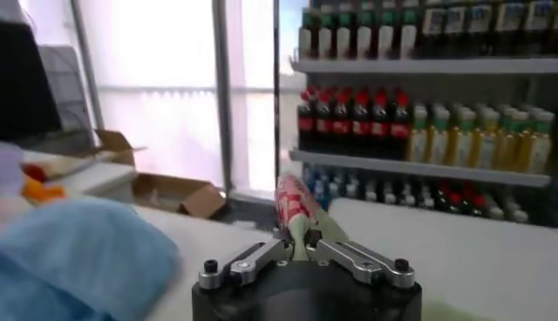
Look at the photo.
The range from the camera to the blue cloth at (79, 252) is 298 mm.
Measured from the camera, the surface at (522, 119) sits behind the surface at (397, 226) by 411 mm.
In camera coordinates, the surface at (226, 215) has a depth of 2004 mm.
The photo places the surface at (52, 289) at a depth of 274 mm.
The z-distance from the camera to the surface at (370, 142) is 1069 mm.
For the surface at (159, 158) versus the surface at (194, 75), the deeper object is the surface at (159, 158).
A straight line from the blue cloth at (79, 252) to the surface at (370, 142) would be 958 mm long.
